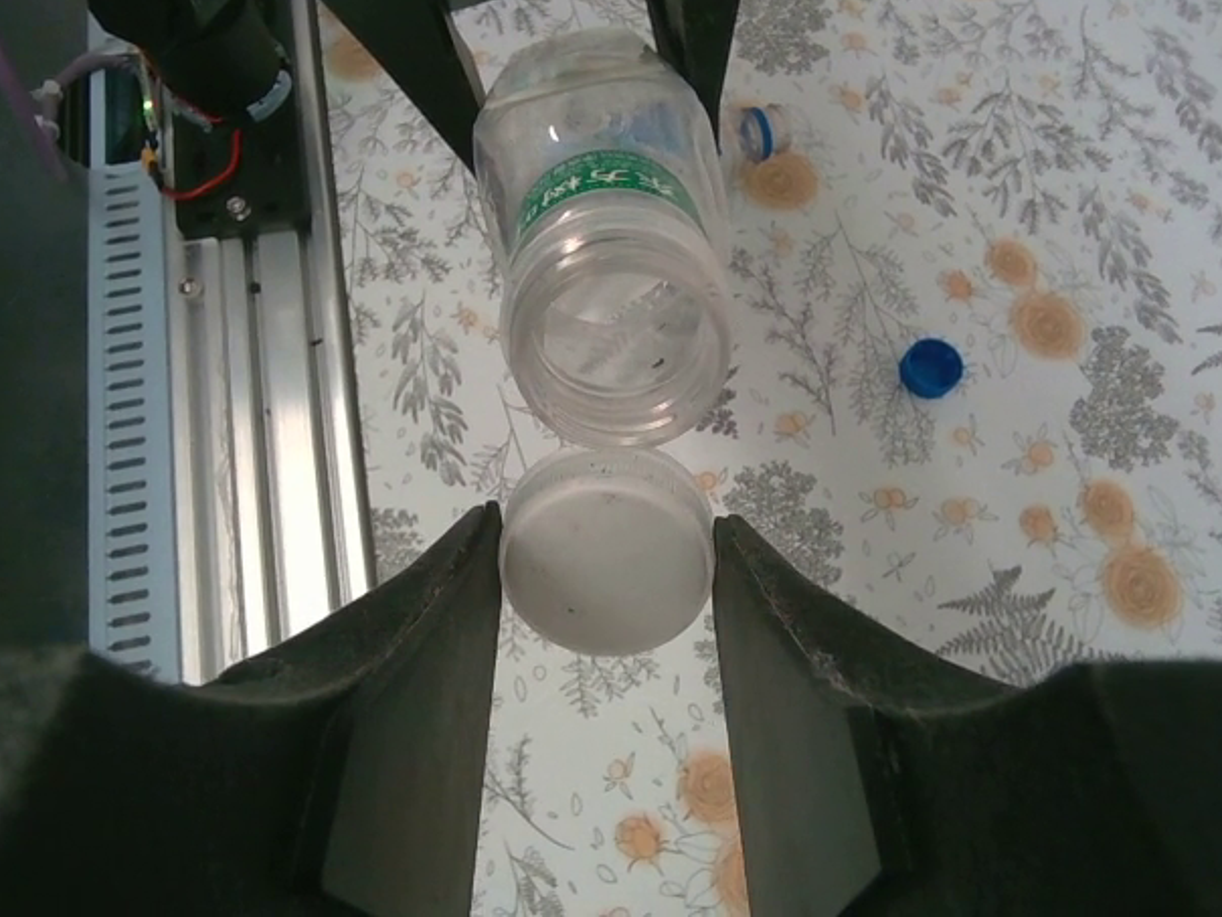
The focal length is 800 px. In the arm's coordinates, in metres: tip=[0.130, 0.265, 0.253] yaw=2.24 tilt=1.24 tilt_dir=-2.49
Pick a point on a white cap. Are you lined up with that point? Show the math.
White cap: at (605, 571)
Where the gripper would land if lowered vertically: (609, 530)
Gap right in the image ≈ -0.001 m
Gap up in the image ≈ -0.009 m
Image right, in the arm's axes = (cos(yaw), sin(yaw)) = (cos(2.24), sin(2.24)) = (-0.620, 0.784)
Image up, in the arm's axes = (-sin(yaw), cos(yaw)) = (-0.784, -0.620)
Move = gap right * image right + gap up * image up = -0.001 * (-0.620, 0.784) + (-0.009) * (-0.784, -0.620) = (0.008, 0.005) m
Goal = tip + move = (0.130, 0.265) + (0.008, 0.005) = (0.138, 0.270) m
Length of the move = sqrt(0.008^2 + 0.005^2) = 0.009 m
Lined up (within 0.02 m)? 0.009 < 0.02, so yes
